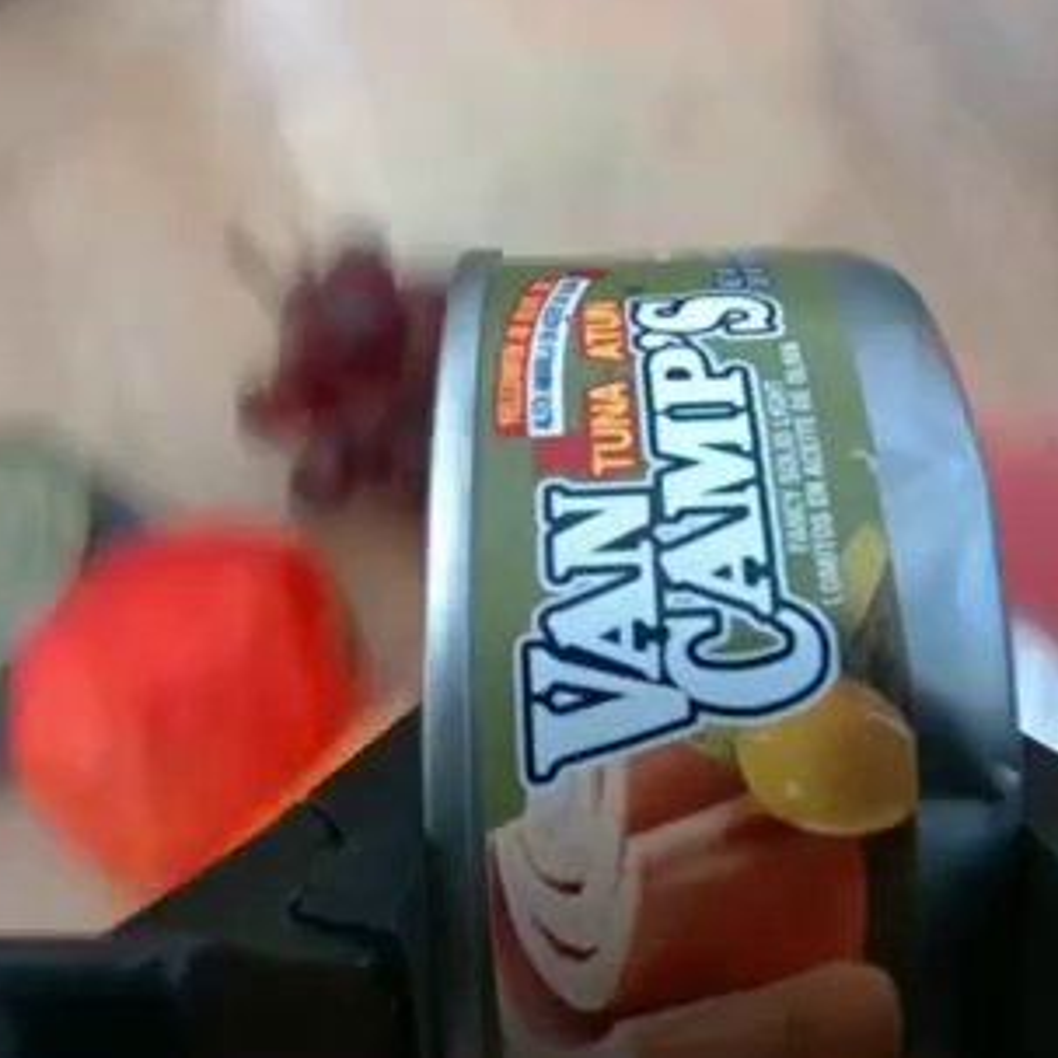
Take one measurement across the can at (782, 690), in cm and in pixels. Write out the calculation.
True span ≈ 3.7 cm
Opposite edges: (426, 694), (1009, 689)
Span in the image = √((1009 − 426)² + (694 − 689)²) = 583 px
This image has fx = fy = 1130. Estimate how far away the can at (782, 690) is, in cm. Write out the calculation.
Depth = focal length × true span / span in the image = 1130 × 3.7 / 583 = 7.2 cm
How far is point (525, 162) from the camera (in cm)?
35.2
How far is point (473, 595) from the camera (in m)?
0.074
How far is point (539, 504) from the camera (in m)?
0.077
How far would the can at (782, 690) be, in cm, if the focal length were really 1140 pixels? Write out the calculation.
Depth = focal length × true span / span in the image = 1140 × 3.7 / 583 = 7.2 cm
